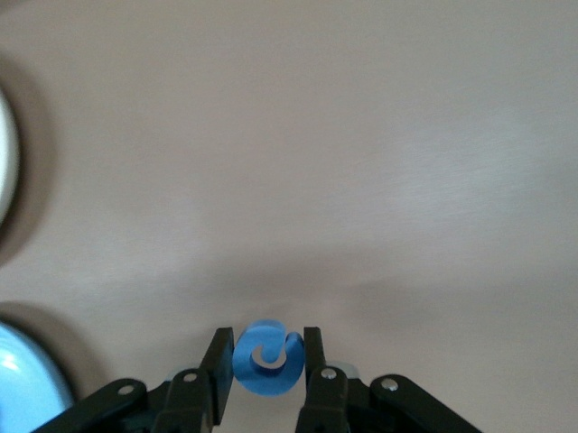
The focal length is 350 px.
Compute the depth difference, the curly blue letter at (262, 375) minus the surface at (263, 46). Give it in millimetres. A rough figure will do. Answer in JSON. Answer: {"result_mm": -106}
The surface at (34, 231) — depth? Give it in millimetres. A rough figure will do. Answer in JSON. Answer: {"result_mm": 274}
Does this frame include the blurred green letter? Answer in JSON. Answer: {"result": false}
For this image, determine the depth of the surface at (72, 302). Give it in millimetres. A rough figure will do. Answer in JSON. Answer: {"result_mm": 265}
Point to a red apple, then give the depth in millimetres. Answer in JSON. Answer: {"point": null, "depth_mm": null}
